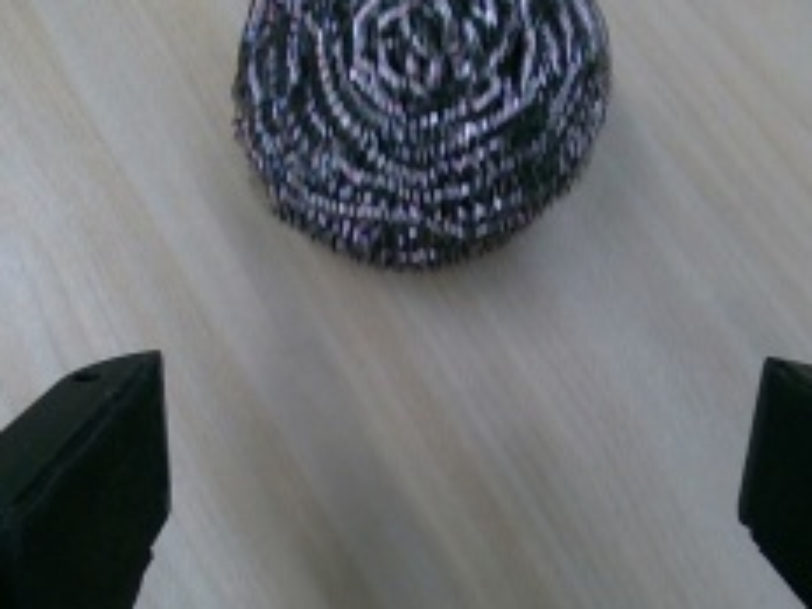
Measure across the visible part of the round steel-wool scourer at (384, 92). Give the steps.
Physical span ≈ 5.7 cm
Opposite edges: (236, 92), (607, 92)
Apparent span = 607 - 236 = 371 px
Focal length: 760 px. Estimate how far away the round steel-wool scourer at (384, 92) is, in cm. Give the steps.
Distance from the camera = focal length · physical span / apparent span = 760 · 5.7 / 371 = 11.7 cm
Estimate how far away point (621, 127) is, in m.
0.148
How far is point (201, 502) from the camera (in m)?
0.138
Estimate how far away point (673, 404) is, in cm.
14.2
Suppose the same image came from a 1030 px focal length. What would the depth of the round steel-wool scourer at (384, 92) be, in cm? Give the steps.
Distance from the camera = focal length · physical span / apparent span = 1030 · 5.7 / 371 = 15.8 cm
